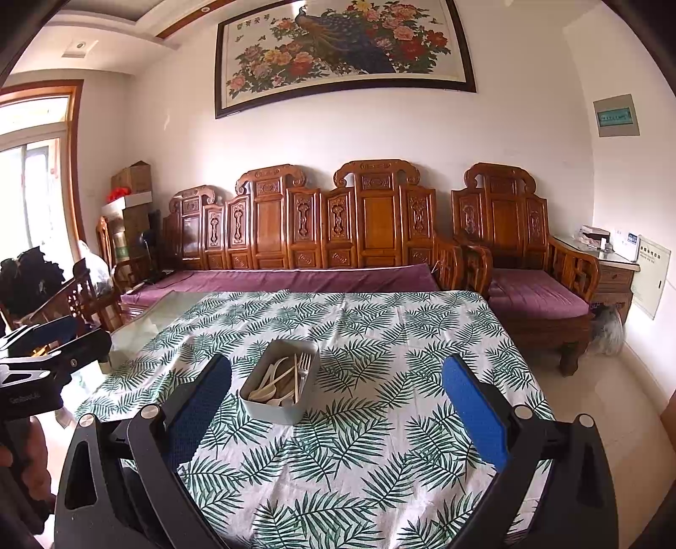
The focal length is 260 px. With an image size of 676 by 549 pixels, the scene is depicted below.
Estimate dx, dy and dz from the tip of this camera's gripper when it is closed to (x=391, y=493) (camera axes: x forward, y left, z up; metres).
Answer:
(0.154, -0.079, -0.267)

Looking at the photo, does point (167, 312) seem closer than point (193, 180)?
Yes

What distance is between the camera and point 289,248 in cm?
163.4

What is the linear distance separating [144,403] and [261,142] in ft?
5.425

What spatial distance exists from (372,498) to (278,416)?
0.718ft

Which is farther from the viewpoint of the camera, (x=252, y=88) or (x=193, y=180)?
(x=193, y=180)

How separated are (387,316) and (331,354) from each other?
0.755ft

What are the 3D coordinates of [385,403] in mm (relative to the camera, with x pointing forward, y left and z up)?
(463, -96, -229)

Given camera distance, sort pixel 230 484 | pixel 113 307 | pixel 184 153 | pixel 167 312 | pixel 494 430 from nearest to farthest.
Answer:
pixel 494 430, pixel 230 484, pixel 167 312, pixel 113 307, pixel 184 153

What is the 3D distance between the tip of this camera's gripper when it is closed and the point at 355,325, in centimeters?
62.3

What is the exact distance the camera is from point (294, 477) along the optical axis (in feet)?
1.055

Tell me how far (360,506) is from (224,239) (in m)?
1.798

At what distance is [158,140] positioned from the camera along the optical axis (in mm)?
1633

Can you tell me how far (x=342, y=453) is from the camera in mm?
364

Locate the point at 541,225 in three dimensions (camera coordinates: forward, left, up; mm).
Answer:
(1253, -1315, 384)

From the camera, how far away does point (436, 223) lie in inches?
57.60

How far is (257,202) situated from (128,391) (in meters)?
1.429

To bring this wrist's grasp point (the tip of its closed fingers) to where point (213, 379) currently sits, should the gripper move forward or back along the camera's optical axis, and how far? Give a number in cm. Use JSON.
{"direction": "back", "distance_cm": 3.3}

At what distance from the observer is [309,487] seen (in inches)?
11.93

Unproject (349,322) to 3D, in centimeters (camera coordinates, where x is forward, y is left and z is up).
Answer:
(75.8, -3.7, -11.0)

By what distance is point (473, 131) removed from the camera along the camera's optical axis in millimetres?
1244

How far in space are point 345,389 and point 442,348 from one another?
269mm

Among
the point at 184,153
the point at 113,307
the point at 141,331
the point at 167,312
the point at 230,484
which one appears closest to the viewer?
the point at 230,484

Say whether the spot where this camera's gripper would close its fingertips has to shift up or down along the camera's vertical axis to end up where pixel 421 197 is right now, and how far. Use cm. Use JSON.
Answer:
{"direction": "up", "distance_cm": 55.2}

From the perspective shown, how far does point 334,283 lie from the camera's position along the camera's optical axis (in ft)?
4.368

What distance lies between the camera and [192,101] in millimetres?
1471

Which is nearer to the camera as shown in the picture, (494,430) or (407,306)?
(494,430)
